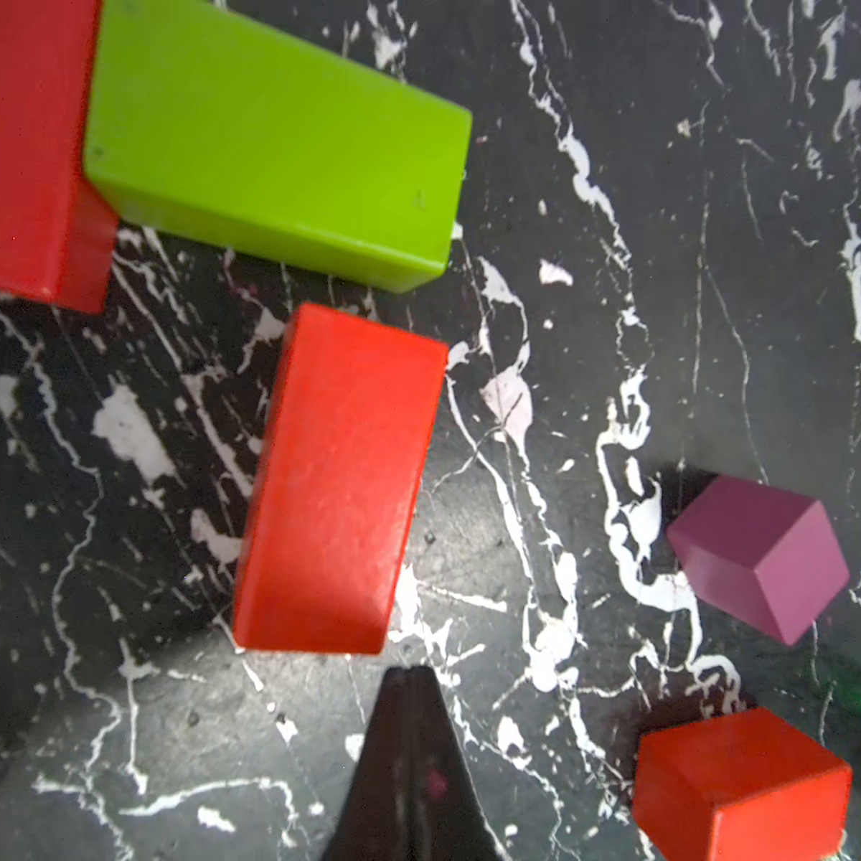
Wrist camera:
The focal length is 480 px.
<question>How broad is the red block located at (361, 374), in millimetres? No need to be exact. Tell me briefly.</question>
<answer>Around 28 millimeters across.</answer>
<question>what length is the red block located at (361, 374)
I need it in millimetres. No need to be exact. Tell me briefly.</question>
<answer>Roughly 56 millimeters.</answer>
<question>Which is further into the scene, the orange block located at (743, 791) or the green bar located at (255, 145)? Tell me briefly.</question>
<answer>Looks like the orange block.</answer>
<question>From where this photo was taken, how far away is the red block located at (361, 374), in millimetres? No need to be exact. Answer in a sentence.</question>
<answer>Its depth is about 85 millimeters.</answer>
